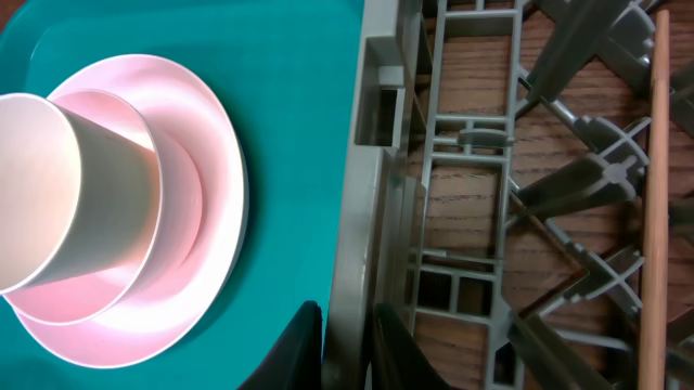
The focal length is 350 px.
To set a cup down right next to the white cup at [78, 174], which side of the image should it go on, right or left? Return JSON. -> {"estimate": "left"}
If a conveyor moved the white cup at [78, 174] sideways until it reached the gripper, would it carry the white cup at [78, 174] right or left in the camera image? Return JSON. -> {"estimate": "right"}
